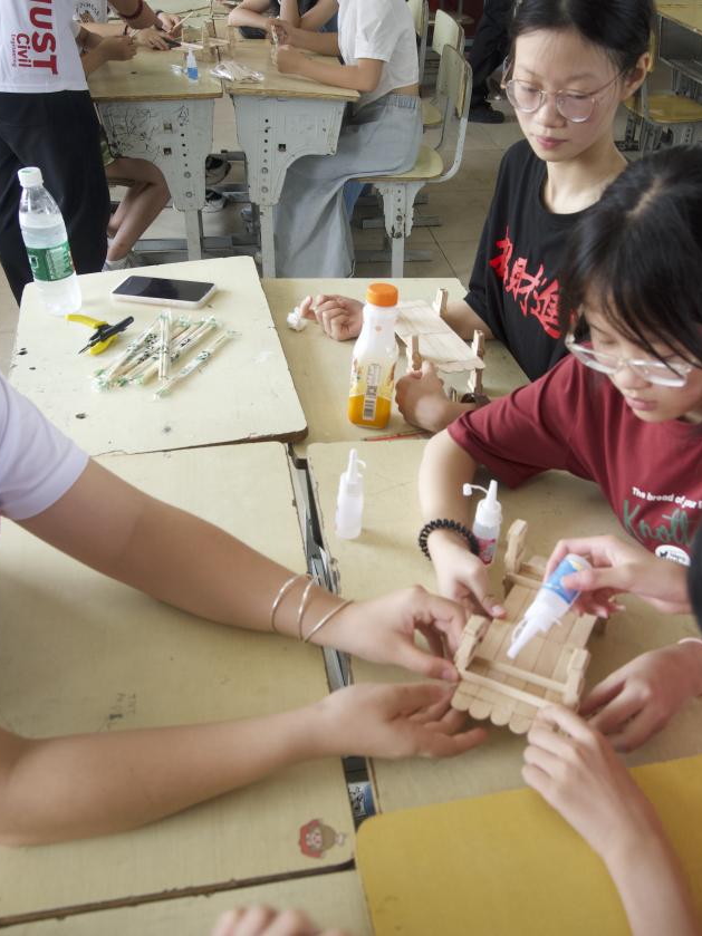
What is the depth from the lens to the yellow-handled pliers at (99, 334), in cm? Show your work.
Edges: (66, 318), (133, 321)
Real span parallel to the image plane ≈ 12.9 cm
Apparent span = √((133 - 66)² + (321 - 318)²) = 67 px
Focal length ≈ 860 px
Distance from the camera = focal length · real span / apparent span = 860 · 12.9 / 67 = 165.6 cm
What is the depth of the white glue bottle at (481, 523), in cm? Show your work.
Edges: (476, 484), (489, 565)
Real span parallel to the image plane ≈ 11.4 cm
Apparent span = √((489 - 476)² + (565 - 484)²) = 82 px
Distance from the camera = focal length · real span / apparent span = 860 · 11.4 / 82 = 119.6 cm
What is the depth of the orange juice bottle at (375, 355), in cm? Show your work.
Edges: (383, 282), (366, 428)
Real span parallel to the image plane ≈ 25.5 cm
Apparent span = √((383 - 366)² + (428 - 282)²) = 147 px
Distance from the camera = focal length · real span / apparent span = 860 · 25.5 / 147 = 149.2 cm
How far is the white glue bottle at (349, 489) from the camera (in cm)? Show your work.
Edges: (352, 448), (348, 540)
Real span parallel to the image plane ≈ 13.2 cm
Apparent span = √((352 - 348)² + (540 - 448)²) = 92 px
Distance from the camera = focal length · real span / apparent span = 860 · 13.2 / 92 = 123.4 cm
